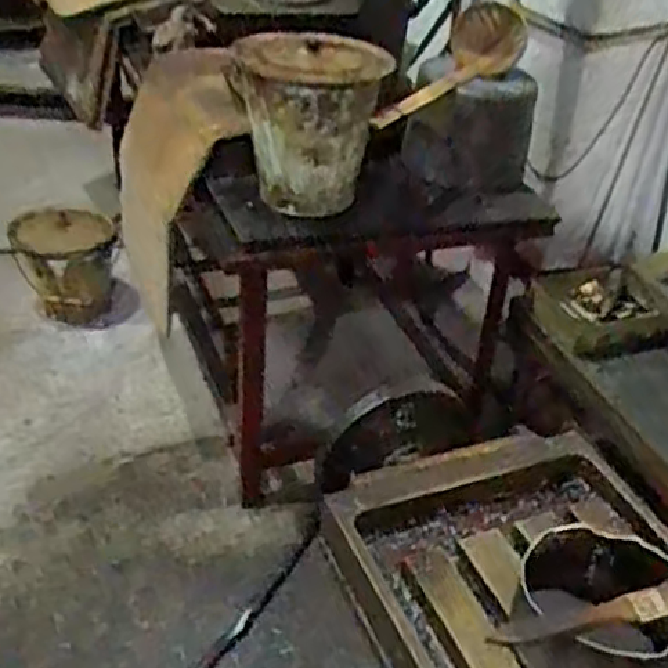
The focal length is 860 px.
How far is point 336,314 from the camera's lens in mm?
2374

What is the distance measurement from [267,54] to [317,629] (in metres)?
0.993

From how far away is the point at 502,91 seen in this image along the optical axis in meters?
1.543

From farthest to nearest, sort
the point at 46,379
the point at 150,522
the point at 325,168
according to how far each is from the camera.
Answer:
the point at 46,379, the point at 150,522, the point at 325,168

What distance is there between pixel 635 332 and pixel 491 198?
0.383 m

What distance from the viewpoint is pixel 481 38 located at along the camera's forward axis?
66.57 inches

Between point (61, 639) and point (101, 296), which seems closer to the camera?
point (61, 639)

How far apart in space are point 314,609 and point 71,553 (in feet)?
1.548

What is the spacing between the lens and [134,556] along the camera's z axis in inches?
65.98

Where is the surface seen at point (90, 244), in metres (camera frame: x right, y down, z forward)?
(-0.587, -0.216, 2.138)

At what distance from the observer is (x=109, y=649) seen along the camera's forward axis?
1494 millimetres

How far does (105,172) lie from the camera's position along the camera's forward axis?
255.9cm

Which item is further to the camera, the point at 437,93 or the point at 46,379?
the point at 46,379

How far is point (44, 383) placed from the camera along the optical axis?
2049 millimetres

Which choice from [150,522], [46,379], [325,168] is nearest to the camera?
[325,168]

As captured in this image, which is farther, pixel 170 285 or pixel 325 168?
pixel 170 285

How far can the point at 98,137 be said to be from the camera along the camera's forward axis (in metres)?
2.604

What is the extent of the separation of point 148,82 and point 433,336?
96.1 cm

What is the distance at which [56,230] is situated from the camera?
2.122 meters

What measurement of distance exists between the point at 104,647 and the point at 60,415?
2.082 feet

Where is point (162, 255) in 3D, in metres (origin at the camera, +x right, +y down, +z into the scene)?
(-0.421, -0.193, 2.163)

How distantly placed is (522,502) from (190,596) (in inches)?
41.86

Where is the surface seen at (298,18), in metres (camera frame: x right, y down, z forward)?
(-0.062, -0.560, 1.563)
